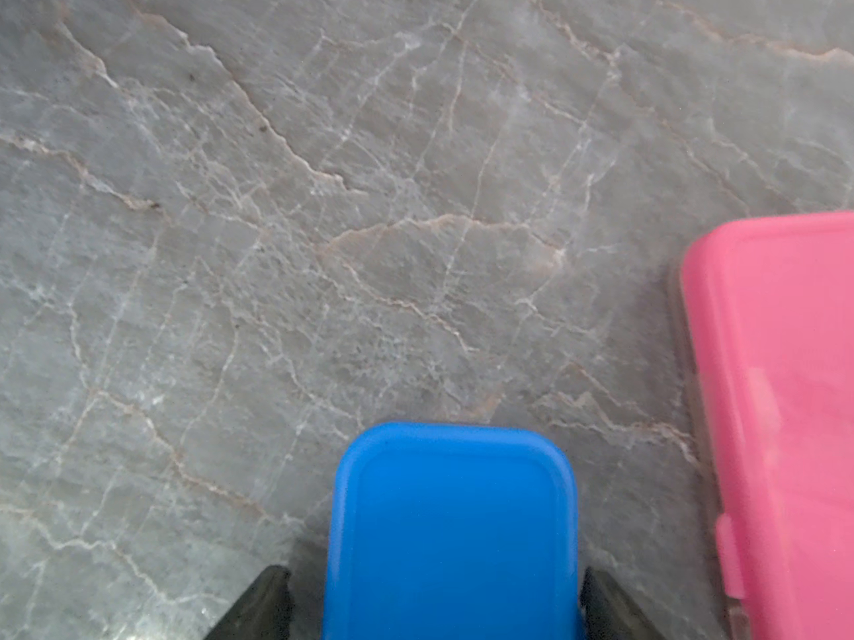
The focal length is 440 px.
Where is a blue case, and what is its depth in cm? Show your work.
Location: (450, 576)
Edge pixels: (326, 580), (578, 589)
Apparent size = sqrt((578 - 326)**2 + (589 - 580)**2) = 252 px
Real size ~ 4.6 cm
Depth = focal length * real size / apparent size = 440 * 4.6 / 252 = 8.0 cm
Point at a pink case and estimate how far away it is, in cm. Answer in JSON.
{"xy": [852, 554], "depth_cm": 8.8}
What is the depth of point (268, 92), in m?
0.12
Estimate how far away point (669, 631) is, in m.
0.10
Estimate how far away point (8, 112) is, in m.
0.11
